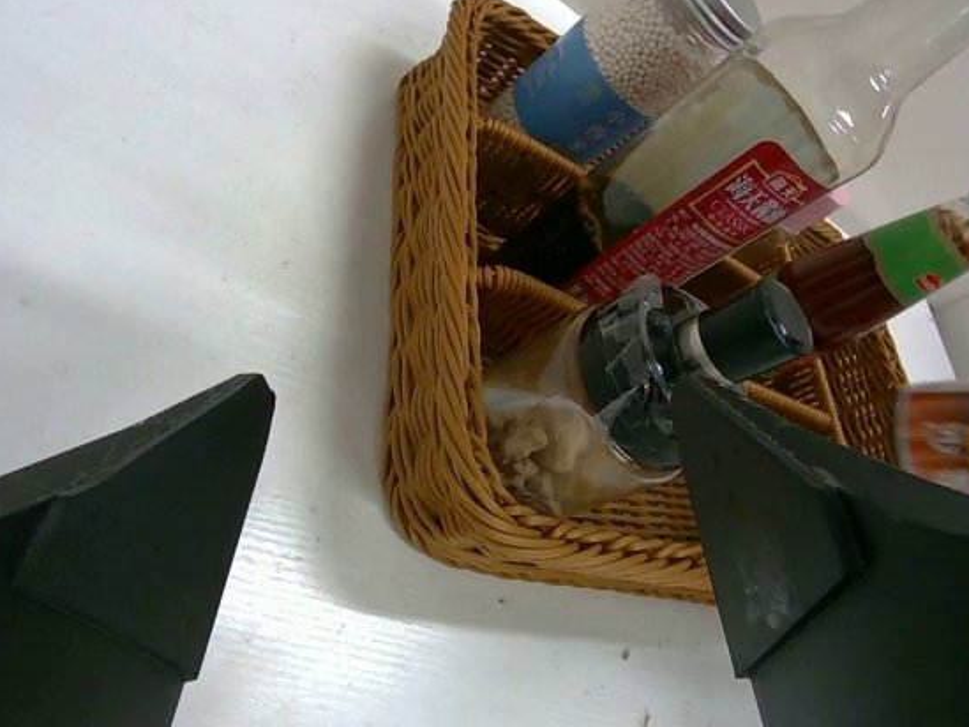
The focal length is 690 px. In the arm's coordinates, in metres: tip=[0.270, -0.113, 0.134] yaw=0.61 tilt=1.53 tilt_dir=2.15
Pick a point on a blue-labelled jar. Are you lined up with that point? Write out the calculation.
Blue-labelled jar: pixel (646, 30)
Going straight down, the gripper lands at: (247, 535)
Error right in the picture: about 0.080 m
Error up in the picture: about 0.202 m
Picture right, in the arm's axes = (cos(yaw), sin(yaw)) = (cos(0.61), sin(0.61)) = (0.820, 0.573)
Picture up, in the arm's axes = (-sin(yaw), cos(yaw)) = (-0.573, 0.820)
Move = error right * picture right + error up * picture up = 0.080 * (0.820, 0.573) + 0.202 * (-0.573, 0.820) = (-0.050, 0.211) m
New position = tip + move = (0.270, -0.113) + (-0.050, 0.211) = (0.220, 0.098) m
Length of the move = sqrt((-0.050)^2 + 0.211^2) = 0.217 m
Lined up (within 0.02 m)? 0.217 >= 0.02, so no
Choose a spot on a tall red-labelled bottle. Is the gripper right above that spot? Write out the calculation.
Tall red-labelled bottle: pixel (768, 108)
Going straight down, the gripper lands at: (247, 535)
Error right in the picture: about 0.095 m
Error up in the picture: about 0.127 m
Picture right, in the arm's axes = (cos(yaw), sin(yaw)) = (cos(0.61), sin(0.61)) = (0.820, 0.573)
Picture up, in the arm's axes = (-sin(yaw), cos(yaw)) = (-0.573, 0.820)
Move = error right * picture right + error up * picture up = 0.095 * (0.820, 0.573) + 0.127 * (-0.573, 0.820) = (0.005, 0.159) m
New position = tip + move = (0.270, -0.113) + (0.005, 0.159) = (0.275, 0.046) m
Length of the move = sqrt(0.005^2 + 0.159^2) = 0.159 m
Lined up (within 0.02 m)? 0.159 >= 0.02, so no
